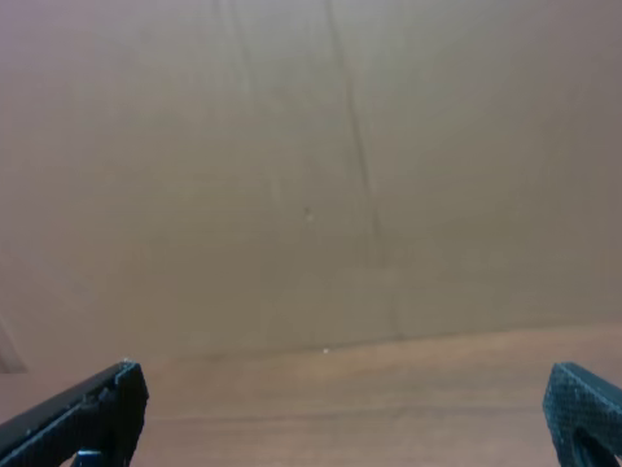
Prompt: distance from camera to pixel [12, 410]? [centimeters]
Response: 79.0 cm

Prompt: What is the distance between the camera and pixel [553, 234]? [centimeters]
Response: 54.1 cm

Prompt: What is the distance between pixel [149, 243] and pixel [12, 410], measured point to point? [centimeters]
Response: 40.3 cm

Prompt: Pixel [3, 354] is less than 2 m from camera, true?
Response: Yes

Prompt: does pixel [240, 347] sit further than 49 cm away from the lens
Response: Yes

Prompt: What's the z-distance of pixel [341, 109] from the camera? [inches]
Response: 22.4 in

